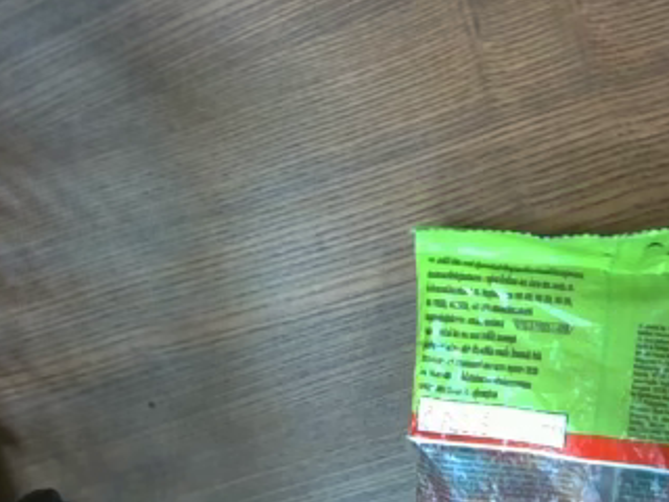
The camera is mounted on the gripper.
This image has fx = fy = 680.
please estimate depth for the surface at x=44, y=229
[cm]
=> 29.3 centimetres
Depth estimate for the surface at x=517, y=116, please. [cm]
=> 24.0 centimetres
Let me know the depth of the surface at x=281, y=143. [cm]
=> 26.4 centimetres
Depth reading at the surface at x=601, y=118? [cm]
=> 23.3 centimetres
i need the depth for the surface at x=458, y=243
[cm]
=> 22.6 centimetres
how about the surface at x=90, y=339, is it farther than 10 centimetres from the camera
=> Yes
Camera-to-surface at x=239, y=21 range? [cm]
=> 26.5 centimetres
